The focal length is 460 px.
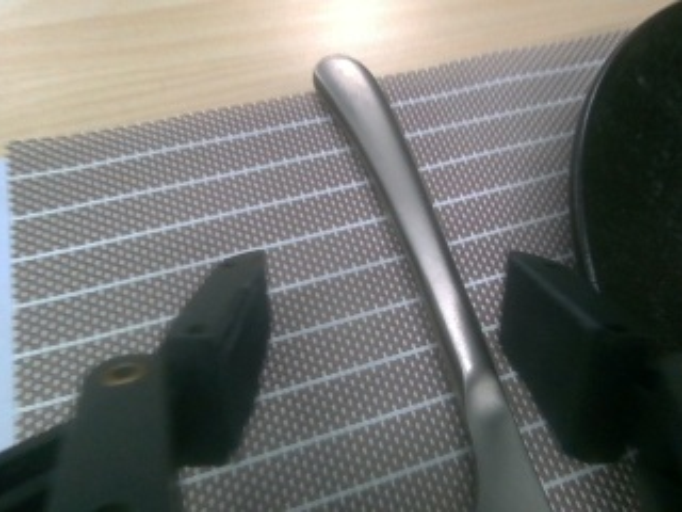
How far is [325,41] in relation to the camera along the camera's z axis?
0.17 m

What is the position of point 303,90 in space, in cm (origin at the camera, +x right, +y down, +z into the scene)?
(-1.3, -5.6, 15.8)

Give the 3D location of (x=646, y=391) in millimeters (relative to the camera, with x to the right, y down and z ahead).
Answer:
(45, 20, 67)

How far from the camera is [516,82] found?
0.15 metres

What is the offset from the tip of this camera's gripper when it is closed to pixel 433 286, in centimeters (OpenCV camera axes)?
(1.5, 0.1, 0.7)

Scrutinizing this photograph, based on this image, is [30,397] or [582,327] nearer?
[582,327]

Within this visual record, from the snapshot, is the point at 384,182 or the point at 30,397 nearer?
the point at 30,397

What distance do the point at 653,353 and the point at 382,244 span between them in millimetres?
71

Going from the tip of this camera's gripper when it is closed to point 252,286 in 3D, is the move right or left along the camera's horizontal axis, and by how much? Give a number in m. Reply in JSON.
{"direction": "left", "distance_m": 0.026}

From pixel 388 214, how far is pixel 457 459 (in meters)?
0.07

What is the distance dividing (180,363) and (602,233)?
96mm

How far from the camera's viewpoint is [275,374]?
11.1 cm

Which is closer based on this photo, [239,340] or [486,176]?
[239,340]

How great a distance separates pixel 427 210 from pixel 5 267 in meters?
0.11

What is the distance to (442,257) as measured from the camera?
0.12m

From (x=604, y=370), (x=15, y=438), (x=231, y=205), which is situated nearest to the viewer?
(x=604, y=370)

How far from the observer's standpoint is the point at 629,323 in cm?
7.2

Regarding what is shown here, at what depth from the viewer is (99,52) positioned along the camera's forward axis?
0.559 feet

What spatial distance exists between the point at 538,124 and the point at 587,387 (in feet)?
0.33

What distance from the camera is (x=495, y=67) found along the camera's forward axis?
15.5cm

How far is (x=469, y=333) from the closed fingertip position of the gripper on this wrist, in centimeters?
2.6

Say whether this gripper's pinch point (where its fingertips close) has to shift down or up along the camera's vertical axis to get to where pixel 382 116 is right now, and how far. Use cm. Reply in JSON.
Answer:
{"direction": "up", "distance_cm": 4.9}

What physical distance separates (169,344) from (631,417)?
72 mm

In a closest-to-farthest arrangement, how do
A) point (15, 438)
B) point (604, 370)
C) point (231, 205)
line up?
point (604, 370)
point (15, 438)
point (231, 205)

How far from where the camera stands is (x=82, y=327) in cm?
11.3

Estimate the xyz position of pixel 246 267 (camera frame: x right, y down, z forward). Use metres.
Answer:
(-0.019, 0.002, 0.091)

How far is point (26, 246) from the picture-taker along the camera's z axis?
120 mm
